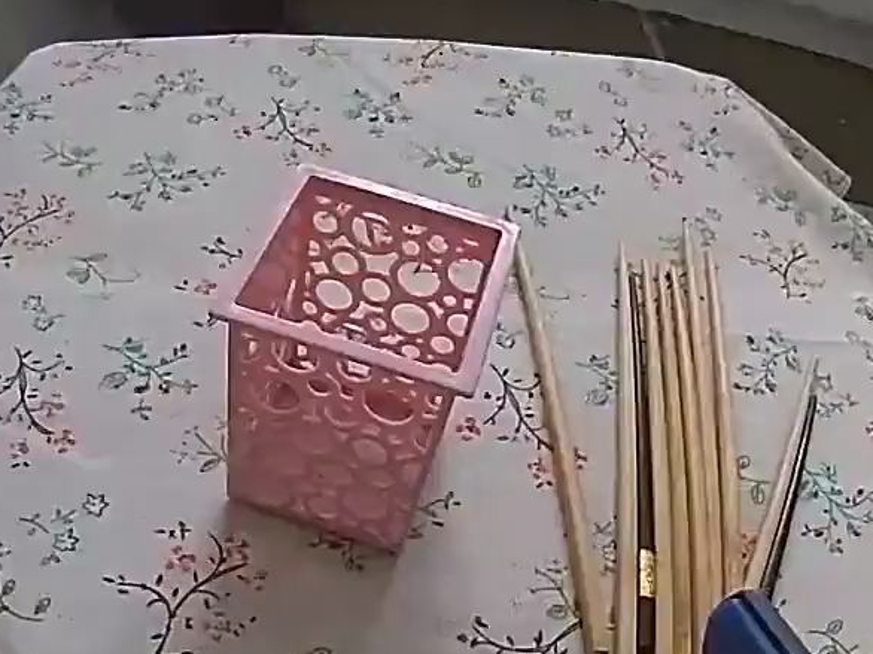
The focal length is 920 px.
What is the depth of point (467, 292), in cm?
31.5
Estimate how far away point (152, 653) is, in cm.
29.0
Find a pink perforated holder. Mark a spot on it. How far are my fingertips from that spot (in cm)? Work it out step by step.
Where the fingertips would meet: pixel (335, 593), depth: about 13.1 cm
Pink perforated holder: pixel (365, 309), depth: about 33.6 cm
Ahead = object depth - fingertip depth = 33.6 - 13.1 = 20.5 cm
Right of the fingertips: about 1.1 cm
Down from the fingertips: about -5.1 cm
Total distance = sqrt(ahead^2 + right^2 + down^2) = sqrt(20.5^2 + 1.1^2 + (-5.1)^2) = 21.2 cm
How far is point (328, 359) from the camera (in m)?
0.257
